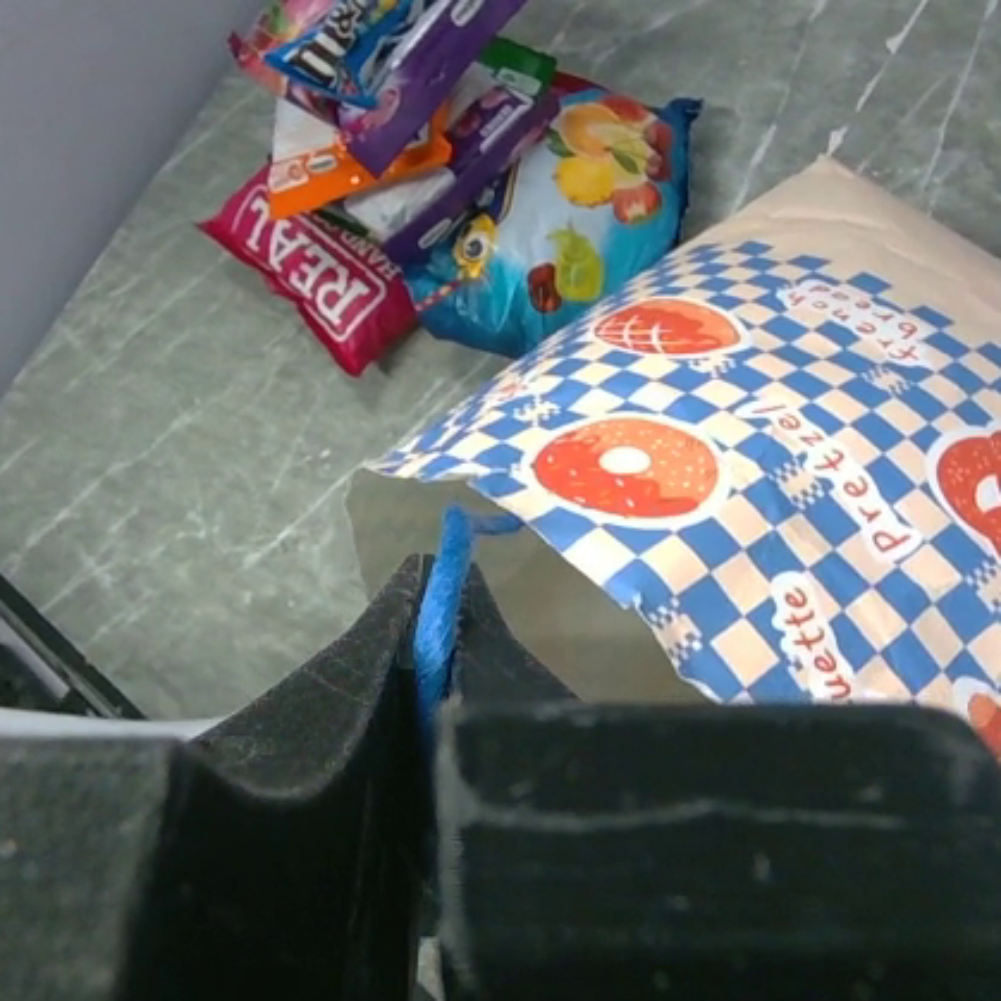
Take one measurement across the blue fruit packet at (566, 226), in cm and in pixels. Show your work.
Physical span ~ 21.0 cm
Endpoints: (460, 343), (684, 98)
Apparent span = sqrt((684 - 460)**2 + (343 - 98)**2) = 332 px
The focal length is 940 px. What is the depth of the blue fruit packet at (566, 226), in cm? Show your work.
Distance = focal length * physical span / apparent span = 940 * 21.0 / 332 = 59.5 cm
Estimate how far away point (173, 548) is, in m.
0.66
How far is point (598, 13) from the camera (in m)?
0.67
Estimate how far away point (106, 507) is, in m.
0.69
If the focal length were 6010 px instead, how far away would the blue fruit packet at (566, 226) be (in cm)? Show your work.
Distance = focal length * physical span / apparent span = 6010 * 21.0 / 332 = 380.2 cm
